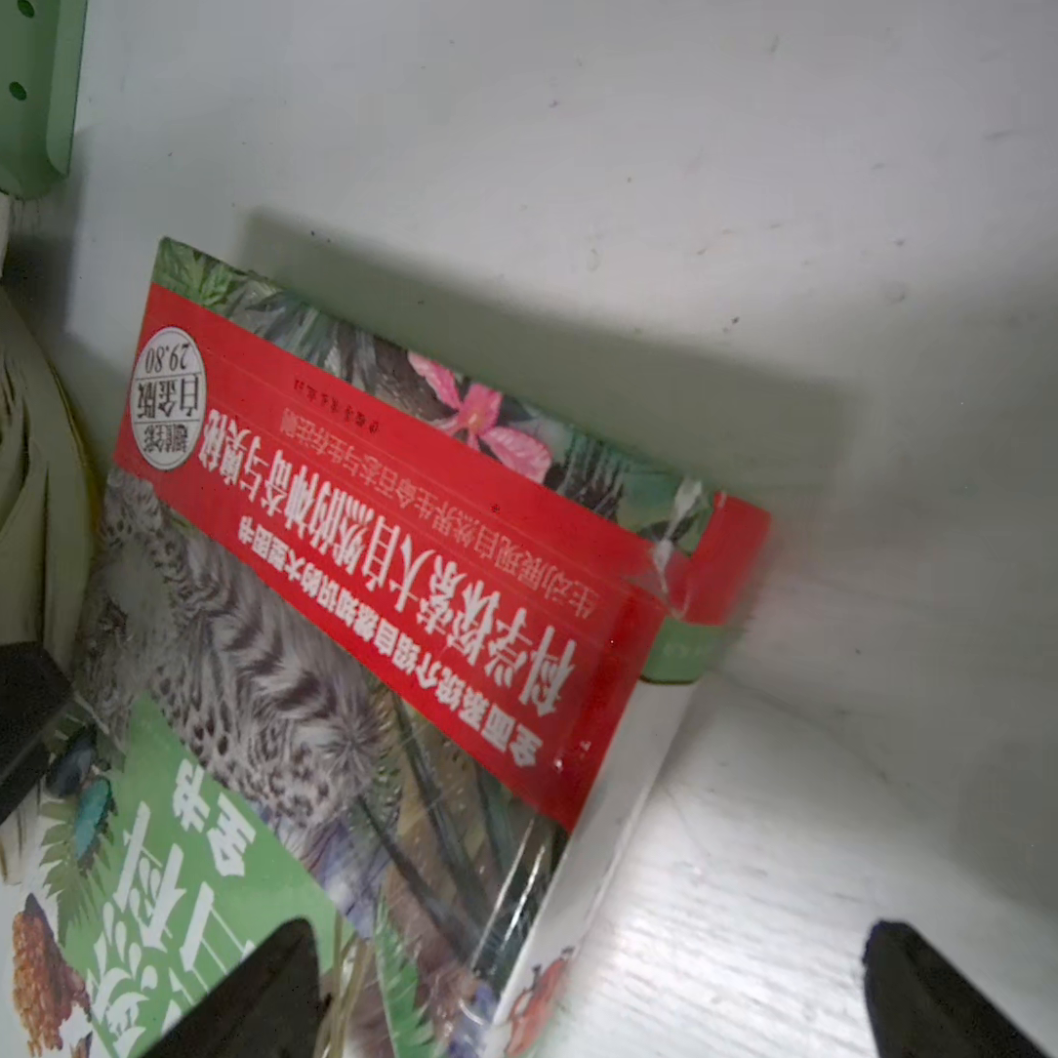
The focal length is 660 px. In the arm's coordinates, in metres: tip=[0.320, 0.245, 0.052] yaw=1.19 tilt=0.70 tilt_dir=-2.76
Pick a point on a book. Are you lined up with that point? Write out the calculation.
Book: at (408, 607)
Going straight down, the gripper lands at: (701, 850)
Gap right in the image ≈ -0.049 m
Gap up in the image ≈ 0.047 m
Image right, in the arm's axes = (cos(yaw), sin(yaw)) = (cos(1.19), sin(1.19)) = (0.372, 0.928)
Image up, in the arm's axes = (-sin(yaw), cos(yaw)) = (-0.928, 0.372)
Move = gap right * image right + gap up * image up = -0.049 * (0.372, 0.928) + 0.047 * (-0.928, 0.372) = (-0.062, -0.028) m
New position = tip + move = (0.320, 0.245) + (-0.062, -0.028) = (0.258, 0.217) m
Length of the move = sqrt((-0.062)^2 + (-0.028)^2) = 0.068 m
Lined up (within 0.02 m)? 0.068 >= 0.02, so no
